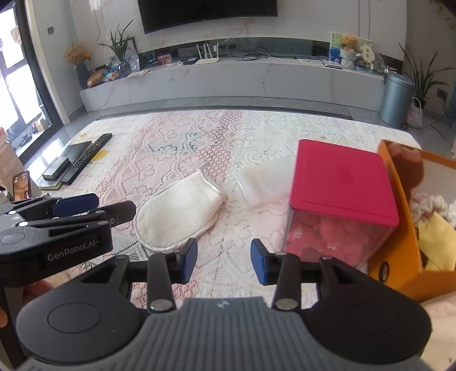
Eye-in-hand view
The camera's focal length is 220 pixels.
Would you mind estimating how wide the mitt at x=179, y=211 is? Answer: Approx. 15.7 cm
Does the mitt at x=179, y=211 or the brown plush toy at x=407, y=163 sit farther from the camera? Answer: The mitt
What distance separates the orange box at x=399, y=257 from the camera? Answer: Approx. 16.7 cm
